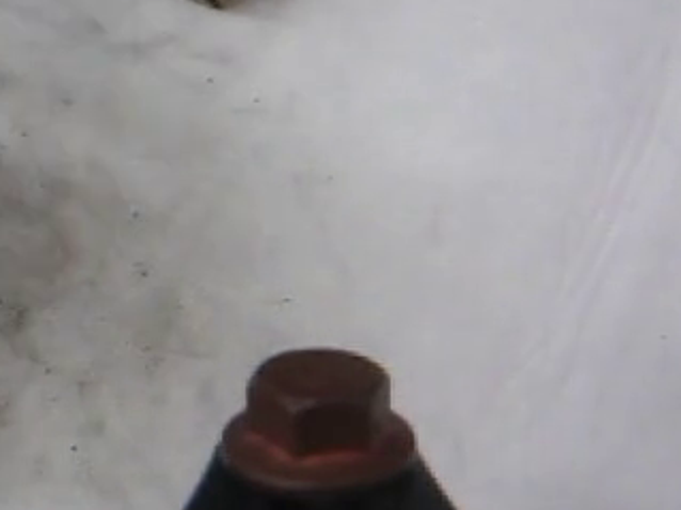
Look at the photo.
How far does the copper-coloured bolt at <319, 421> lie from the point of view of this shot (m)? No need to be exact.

around 0.10 m

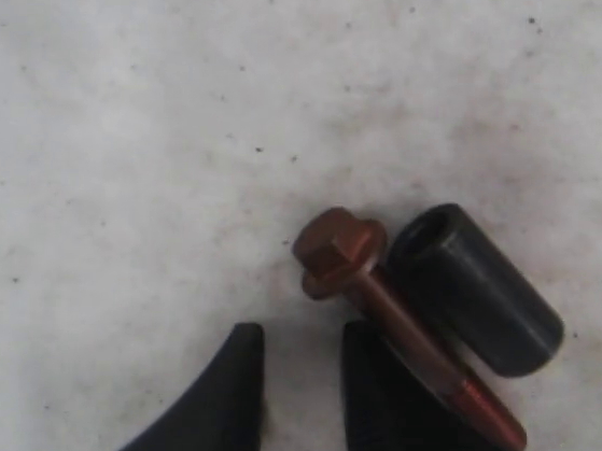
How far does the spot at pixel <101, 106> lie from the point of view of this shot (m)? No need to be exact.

around 0.11 m

